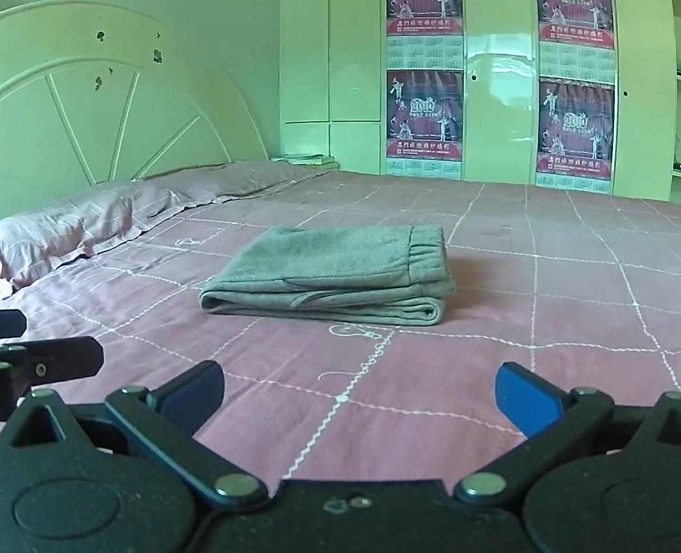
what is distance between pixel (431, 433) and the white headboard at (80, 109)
51 inches
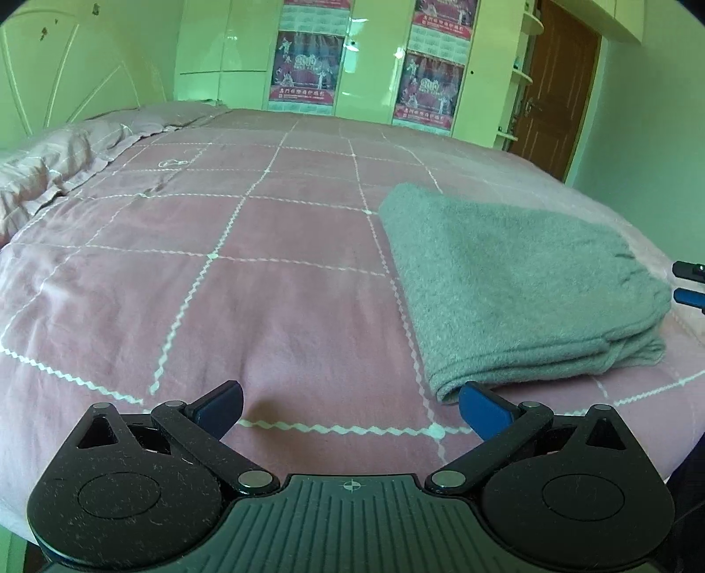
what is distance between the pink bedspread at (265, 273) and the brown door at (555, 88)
121 inches
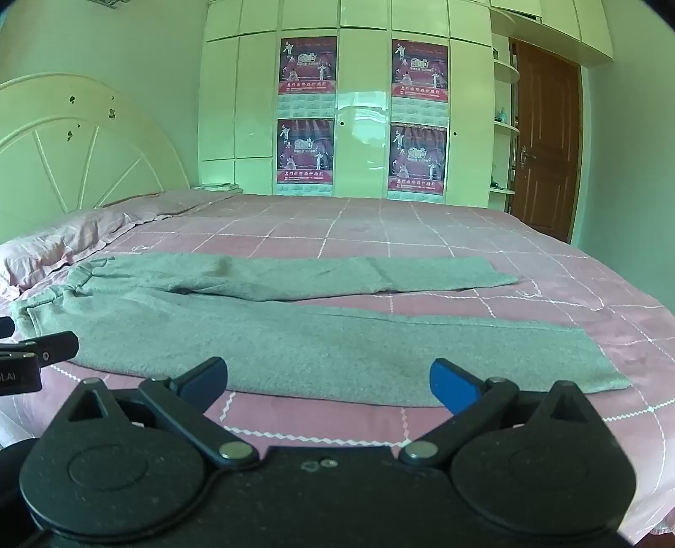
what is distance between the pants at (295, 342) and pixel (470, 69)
88 inches
